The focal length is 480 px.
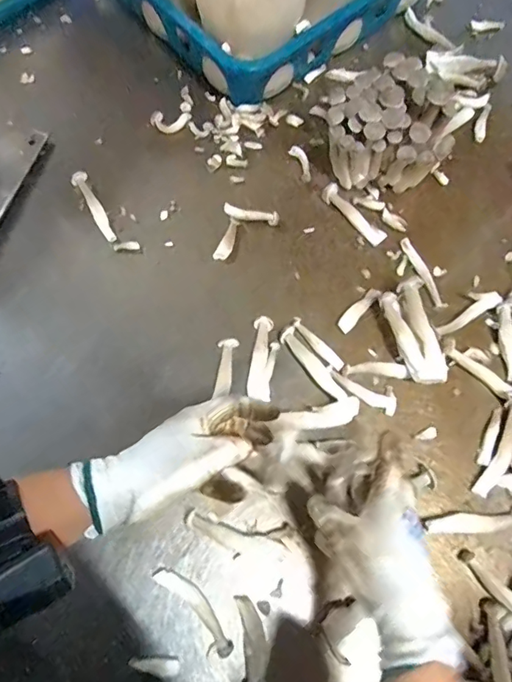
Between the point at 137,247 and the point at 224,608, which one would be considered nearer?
the point at 224,608

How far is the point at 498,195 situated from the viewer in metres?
0.646

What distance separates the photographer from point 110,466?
14.06 inches

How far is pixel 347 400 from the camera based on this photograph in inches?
20.75

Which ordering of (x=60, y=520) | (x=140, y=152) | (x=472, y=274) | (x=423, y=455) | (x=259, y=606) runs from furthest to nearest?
(x=140, y=152) > (x=472, y=274) > (x=423, y=455) > (x=259, y=606) > (x=60, y=520)

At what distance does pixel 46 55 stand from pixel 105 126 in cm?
17.0

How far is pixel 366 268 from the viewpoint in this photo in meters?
0.601

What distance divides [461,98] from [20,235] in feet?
2.083

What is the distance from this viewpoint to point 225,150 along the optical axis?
2.168 feet

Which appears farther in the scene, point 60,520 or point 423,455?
point 423,455

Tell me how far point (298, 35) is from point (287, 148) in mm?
137

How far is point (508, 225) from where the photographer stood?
62.6 centimetres

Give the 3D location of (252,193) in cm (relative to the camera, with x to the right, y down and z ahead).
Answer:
(-0.5, -19.4, 63.9)

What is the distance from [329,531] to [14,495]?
23.4cm

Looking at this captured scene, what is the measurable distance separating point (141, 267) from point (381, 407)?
0.330 metres

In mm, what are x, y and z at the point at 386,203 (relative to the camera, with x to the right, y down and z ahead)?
(170, -181, 634)

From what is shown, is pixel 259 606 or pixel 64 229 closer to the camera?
pixel 259 606

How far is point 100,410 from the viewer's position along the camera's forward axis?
0.532 meters

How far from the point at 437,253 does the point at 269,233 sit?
0.701ft

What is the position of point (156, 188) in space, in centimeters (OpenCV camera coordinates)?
(-13.1, -20.1, 63.8)

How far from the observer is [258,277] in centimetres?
58.8

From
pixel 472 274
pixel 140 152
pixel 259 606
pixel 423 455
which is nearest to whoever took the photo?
pixel 259 606

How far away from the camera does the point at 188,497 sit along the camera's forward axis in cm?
48.9
